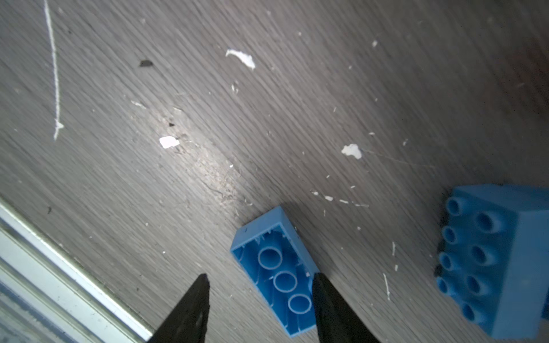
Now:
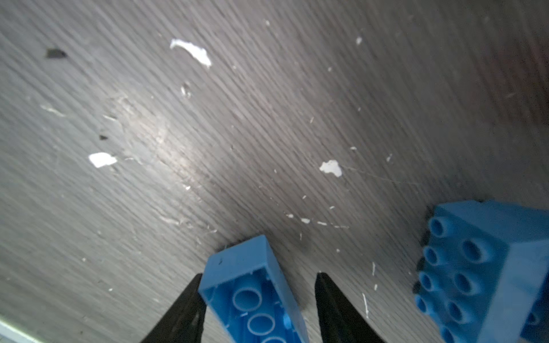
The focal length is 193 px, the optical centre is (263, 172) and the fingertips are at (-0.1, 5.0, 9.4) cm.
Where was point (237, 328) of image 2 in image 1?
[267, 287]
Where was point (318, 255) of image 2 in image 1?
[340, 232]
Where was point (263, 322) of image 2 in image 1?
[286, 279]
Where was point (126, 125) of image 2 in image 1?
[189, 115]
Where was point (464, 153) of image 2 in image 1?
[479, 138]
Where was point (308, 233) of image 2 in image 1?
[331, 210]
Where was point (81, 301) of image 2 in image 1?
[141, 261]
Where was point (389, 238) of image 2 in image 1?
[408, 219]
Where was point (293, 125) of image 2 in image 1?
[319, 113]
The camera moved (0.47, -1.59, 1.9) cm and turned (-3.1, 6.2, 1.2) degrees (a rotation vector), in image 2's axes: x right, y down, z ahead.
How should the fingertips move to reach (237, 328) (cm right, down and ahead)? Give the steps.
Match in image 1: (267, 287)
Lens distortion: small
With the camera's turn undone = (267, 287) rotated by (3.1, -6.2, -1.2) degrees = (249, 274)
Parallax in y = 274 − 328 = -54 px
Pixels from centre = 274 − 172 = 102 px
Depth = (focal length × move down − pixels from centre × move ahead) / parallax = (193 × (-1.59) − 102 × 1.9) / (-54) = (-306.87 − 193.8) / (-54) = -500.67 / (-54) = 9.3 cm
Right of the camera ≈ -1.2 cm
Down from the camera ≈ 7.0 cm
From the fingertips = (right, down, depth) − fingertips = (-1.2, 7.0, 9.3) − (-0.1, 5.0, 9.4) = (-1.1, 2.0, -0.1) cm
Between the fingers? maybe
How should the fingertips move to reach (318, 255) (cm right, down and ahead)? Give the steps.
Match in image 1: (340, 232)
Lens distortion: small
With the camera's turn undone = (340, 232) rotated by (3.1, -6.2, -1.2) degrees = (317, 217)
Parallax in y = 217 − 255 = -38 px
Pixels from centre = 217 − 172 = 45 px
Depth = (focal length × move down − pixels from centre × move ahead) / parallax = (193 × (-1.59) − 45 × 1.9) / (-38) = (-306.87 − 85.5) / (-38) = -392.37 / (-38) = 10.3 cm
Right of the camera ≈ 2.9 cm
Down from the camera ≈ 4.2 cm
From the fingertips = (right, down, depth) − fingertips = (2.9, 4.2, 10.3) − (-0.1, 5.0, 9.4) = (3.0, -0.8, 0.9) cm
Between the fingers? maybe
